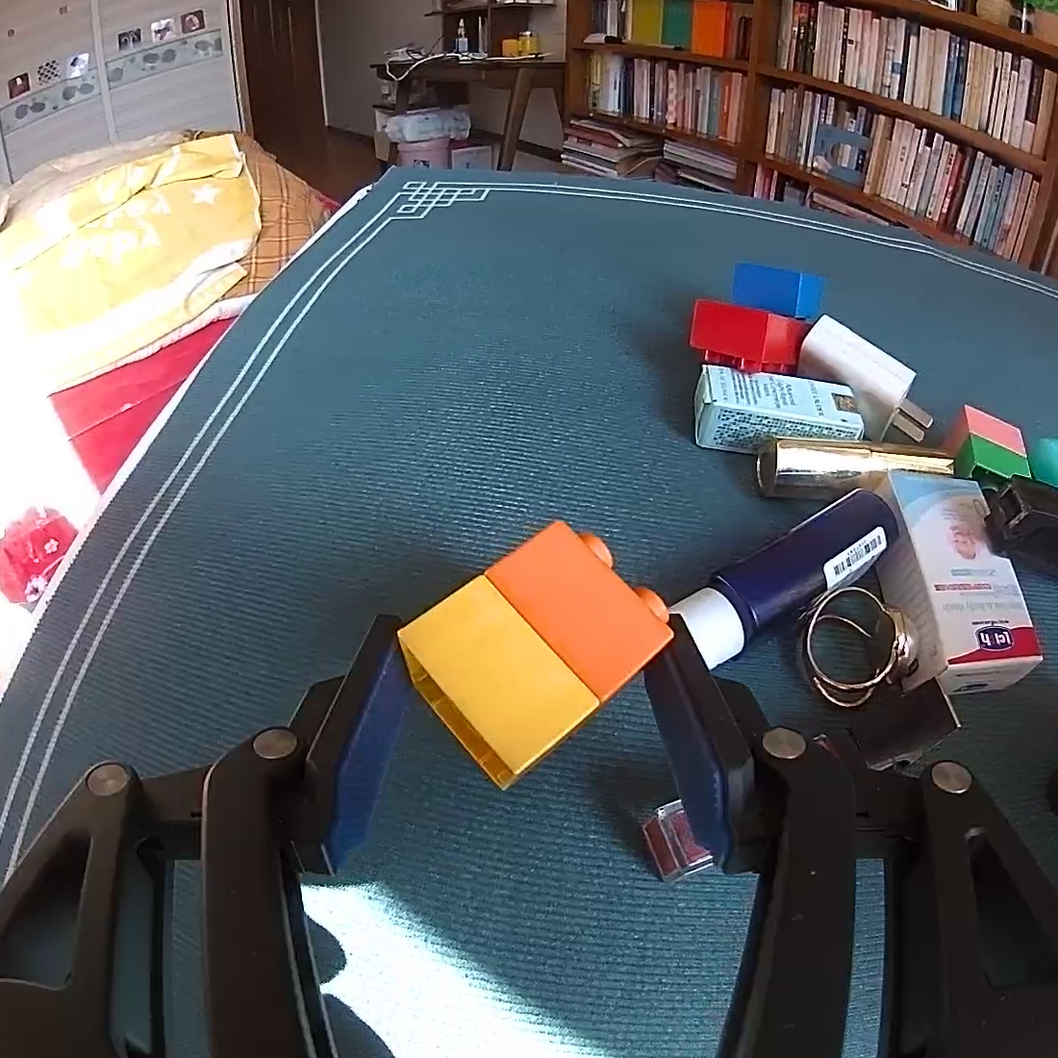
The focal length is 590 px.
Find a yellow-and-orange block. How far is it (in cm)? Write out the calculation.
Location: (541, 637)
Edge pixels: (479, 576), (595, 711)
Size in the image = √((595 - 479)² + (711 - 576)²) = 178 px
Physical size ≈ 3.1 cm
Distance = focal length · physical size / size in the image = 590 · 3.1 / 178 = 10.3 cm
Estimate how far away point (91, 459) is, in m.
0.851
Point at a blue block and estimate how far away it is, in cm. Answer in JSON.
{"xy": [792, 294], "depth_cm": 21.5}
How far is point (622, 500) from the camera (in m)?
0.201
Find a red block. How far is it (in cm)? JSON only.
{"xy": [743, 338], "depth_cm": 20.9}
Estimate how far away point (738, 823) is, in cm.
6.4
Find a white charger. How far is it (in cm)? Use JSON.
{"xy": [834, 355], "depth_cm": 20.9}
